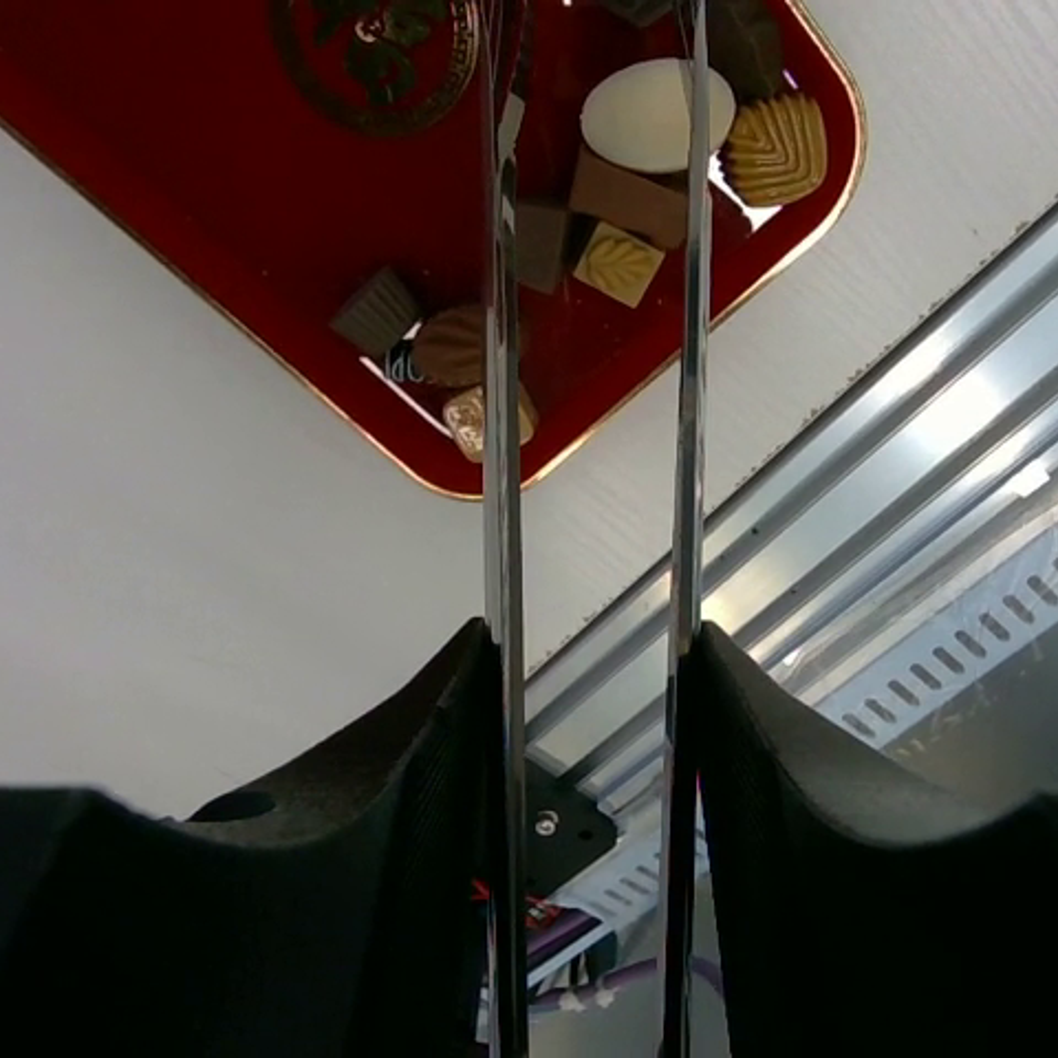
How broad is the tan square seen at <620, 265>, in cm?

2.0cm

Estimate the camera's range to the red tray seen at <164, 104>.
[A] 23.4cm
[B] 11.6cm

[A]

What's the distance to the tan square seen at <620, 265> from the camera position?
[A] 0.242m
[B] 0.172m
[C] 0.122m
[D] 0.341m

[A]

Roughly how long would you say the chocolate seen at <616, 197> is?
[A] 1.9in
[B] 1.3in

[B]

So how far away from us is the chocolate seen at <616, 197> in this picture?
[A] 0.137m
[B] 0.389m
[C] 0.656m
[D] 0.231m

[D]

